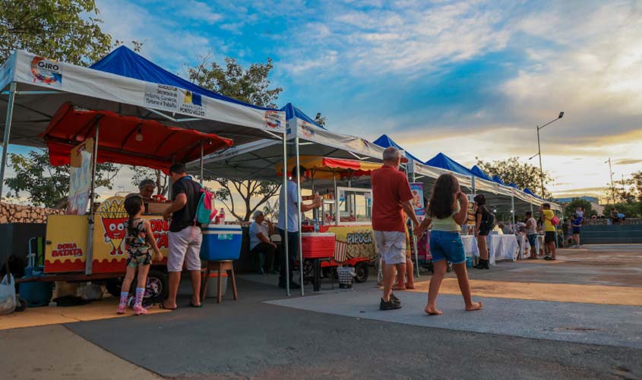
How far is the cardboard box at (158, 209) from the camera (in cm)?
628.7
